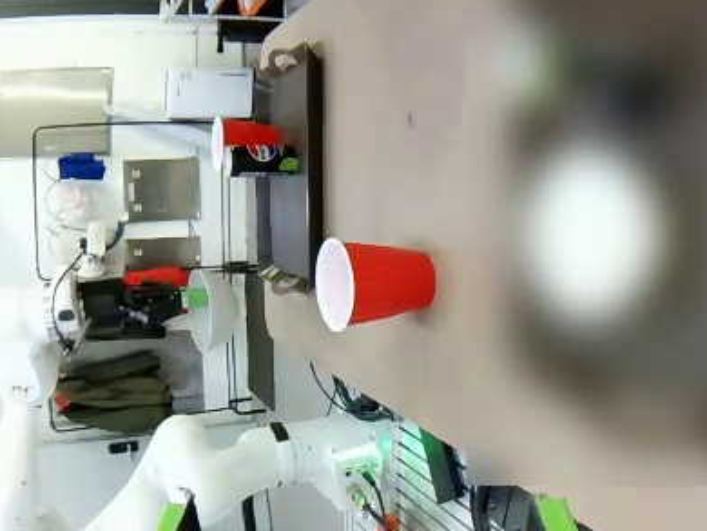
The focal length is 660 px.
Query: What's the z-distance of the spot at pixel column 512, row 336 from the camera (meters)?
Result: Around 0.58 m.
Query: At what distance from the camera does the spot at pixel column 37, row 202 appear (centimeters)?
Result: Depth: 415 cm.
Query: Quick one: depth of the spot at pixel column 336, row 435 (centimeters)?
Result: Roughly 114 cm.
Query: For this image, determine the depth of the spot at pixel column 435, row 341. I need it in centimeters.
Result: I'd say 71 cm.
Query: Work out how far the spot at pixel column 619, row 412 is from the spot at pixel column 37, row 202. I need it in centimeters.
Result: 442 cm
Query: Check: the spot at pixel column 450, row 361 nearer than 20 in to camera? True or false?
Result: False.
